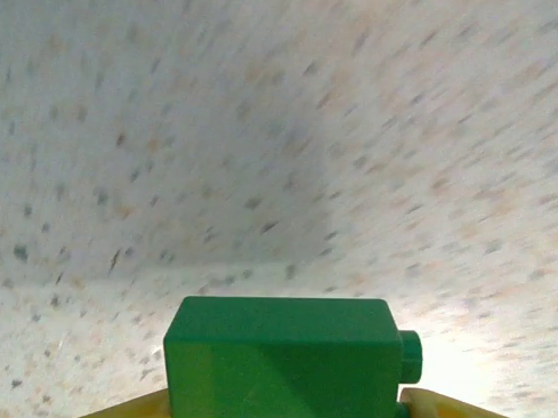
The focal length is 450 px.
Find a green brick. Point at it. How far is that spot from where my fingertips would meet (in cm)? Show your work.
Where the fingertips would meet: at (294, 414), depth ~ 9.3 cm
Green brick: at (284, 383), depth ~ 7.4 cm
Ahead = object depth - fingertip depth = 7.4 - 9.3 = -1.9 cm
Right of the fingertips ~ -0.2 cm
Down from the fingertips ~ -1.2 cm
Total distance = sqrt(ahead**2 + right**2 + down**2) = sqrt((-1.9)**2 + (-0.2)**2 + (-1.2)**2) = 2.3 cm
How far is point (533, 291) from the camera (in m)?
0.133
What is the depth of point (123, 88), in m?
0.109
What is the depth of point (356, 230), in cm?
12.4
